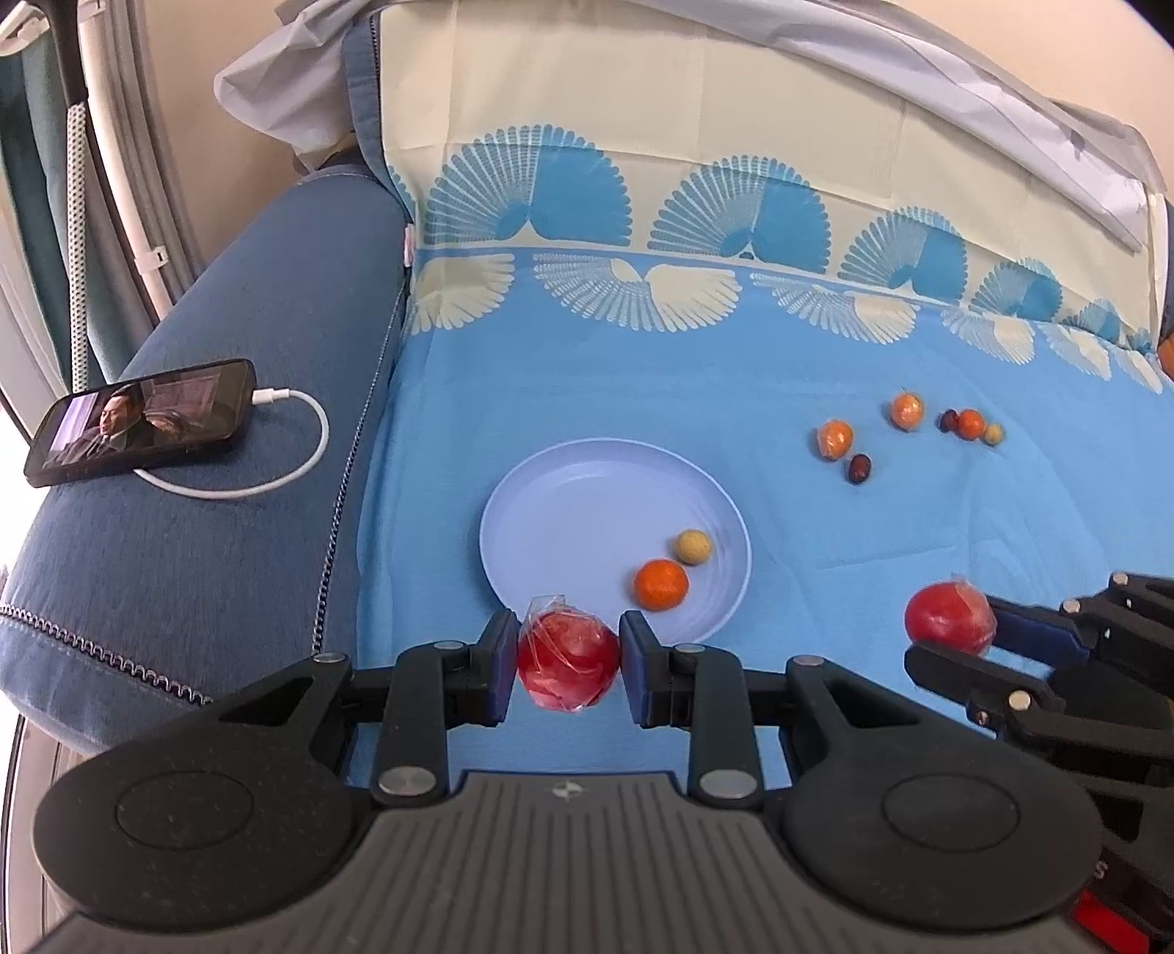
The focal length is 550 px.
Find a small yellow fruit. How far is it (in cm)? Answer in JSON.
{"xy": [695, 548], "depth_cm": 39.7}
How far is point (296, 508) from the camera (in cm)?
30.7
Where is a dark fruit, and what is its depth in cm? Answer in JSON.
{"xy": [858, 468], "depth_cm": 46.8}
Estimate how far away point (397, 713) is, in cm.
7.7
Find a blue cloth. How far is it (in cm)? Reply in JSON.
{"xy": [161, 597], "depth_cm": 20.5}
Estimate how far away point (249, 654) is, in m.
0.233
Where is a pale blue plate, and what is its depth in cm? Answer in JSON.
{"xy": [577, 518], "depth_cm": 42.5}
